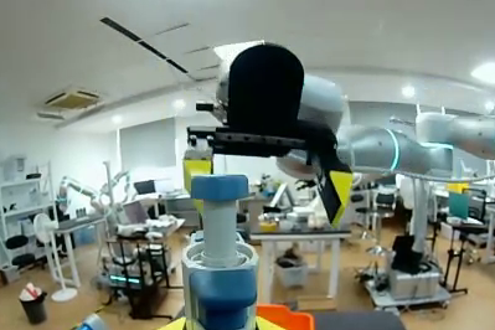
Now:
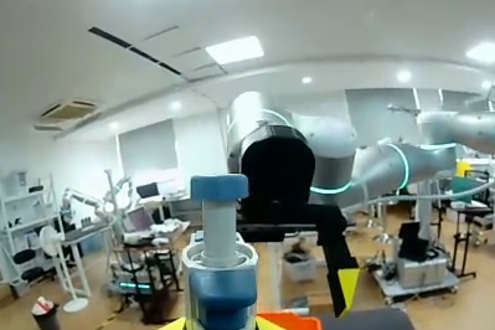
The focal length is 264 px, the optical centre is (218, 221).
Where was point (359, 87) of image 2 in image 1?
[362, 99]
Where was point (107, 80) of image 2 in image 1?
[113, 72]
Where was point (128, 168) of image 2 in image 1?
[127, 162]
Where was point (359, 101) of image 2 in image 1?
[361, 113]
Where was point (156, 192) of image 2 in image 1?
[153, 190]
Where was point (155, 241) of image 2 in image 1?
[149, 234]
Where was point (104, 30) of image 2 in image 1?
[116, 21]
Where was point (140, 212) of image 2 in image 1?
[136, 205]
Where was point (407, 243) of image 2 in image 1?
[400, 255]
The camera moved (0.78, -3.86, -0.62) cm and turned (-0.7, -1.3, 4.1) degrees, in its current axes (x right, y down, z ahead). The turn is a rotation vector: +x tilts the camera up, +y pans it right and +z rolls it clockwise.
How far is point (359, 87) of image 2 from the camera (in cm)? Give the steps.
In image 1: (362, 99)
Lens distortion: too large to triangulate
Estimated depth: about 418.1 cm
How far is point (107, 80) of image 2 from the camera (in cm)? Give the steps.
In image 1: (113, 72)
Lens distortion: too large to triangulate
Estimated depth: about 275.9 cm
